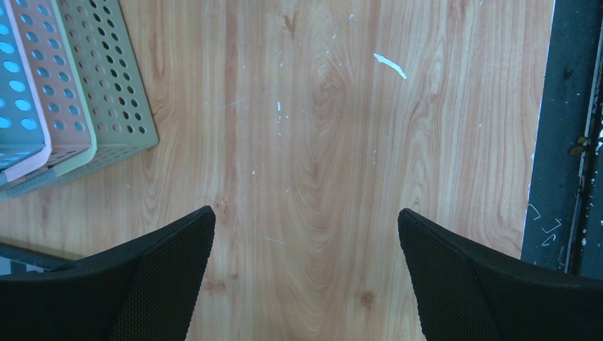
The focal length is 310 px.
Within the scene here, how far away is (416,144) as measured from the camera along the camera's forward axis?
0.255 metres

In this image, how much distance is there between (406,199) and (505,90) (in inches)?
4.42

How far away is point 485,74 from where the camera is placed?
0.763ft

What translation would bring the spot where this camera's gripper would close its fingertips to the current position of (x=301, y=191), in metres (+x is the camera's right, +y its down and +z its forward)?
(-0.005, -0.001, 0.144)

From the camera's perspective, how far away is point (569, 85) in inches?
8.84

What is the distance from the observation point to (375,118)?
0.264 meters

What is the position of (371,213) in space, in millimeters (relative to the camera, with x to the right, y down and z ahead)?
(57, 35, 273)

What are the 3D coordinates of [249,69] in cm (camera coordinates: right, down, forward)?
(-5.6, -10.1, 29.9)

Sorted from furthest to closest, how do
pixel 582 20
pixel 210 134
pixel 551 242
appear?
pixel 210 134, pixel 551 242, pixel 582 20

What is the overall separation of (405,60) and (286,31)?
0.112 m

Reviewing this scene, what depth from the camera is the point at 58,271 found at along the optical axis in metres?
0.071

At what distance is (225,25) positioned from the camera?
0.303 metres

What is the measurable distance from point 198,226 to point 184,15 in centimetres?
28.1

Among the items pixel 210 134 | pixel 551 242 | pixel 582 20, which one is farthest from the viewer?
pixel 210 134

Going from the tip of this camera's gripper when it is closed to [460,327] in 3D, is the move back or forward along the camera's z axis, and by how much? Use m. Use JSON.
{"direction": "back", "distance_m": 0.061}

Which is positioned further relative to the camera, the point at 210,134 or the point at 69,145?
the point at 210,134

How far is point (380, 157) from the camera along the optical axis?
10.44 inches

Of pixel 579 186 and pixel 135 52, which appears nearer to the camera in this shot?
pixel 579 186

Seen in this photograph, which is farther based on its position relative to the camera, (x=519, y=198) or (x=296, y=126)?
(x=296, y=126)

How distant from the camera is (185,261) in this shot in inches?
4.44

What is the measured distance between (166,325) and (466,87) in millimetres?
249

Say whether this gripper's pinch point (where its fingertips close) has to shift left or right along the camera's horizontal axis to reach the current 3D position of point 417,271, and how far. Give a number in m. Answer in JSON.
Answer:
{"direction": "right", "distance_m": 0.045}

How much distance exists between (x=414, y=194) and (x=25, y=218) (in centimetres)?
53.7

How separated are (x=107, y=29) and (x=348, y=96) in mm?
258

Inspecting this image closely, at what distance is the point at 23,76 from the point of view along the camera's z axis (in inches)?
8.91

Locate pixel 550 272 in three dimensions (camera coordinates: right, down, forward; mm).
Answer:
(59, 24, 73)

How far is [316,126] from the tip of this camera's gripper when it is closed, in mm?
146
